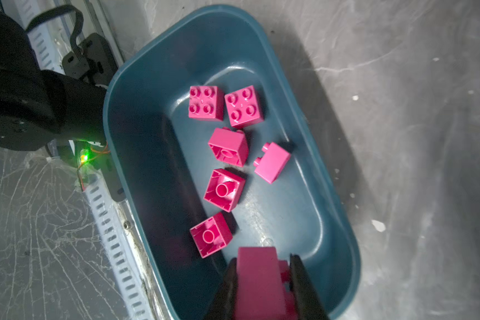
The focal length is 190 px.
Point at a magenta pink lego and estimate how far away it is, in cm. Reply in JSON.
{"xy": [244, 112], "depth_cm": 18.7}
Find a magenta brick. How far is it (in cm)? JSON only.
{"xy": [270, 164], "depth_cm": 17.3}
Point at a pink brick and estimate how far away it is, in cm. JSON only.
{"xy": [211, 234], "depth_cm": 20.6}
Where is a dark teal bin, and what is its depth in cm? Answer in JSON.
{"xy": [215, 49], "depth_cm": 18.3}
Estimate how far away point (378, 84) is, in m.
0.182
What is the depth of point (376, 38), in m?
0.182
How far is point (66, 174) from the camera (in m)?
0.264
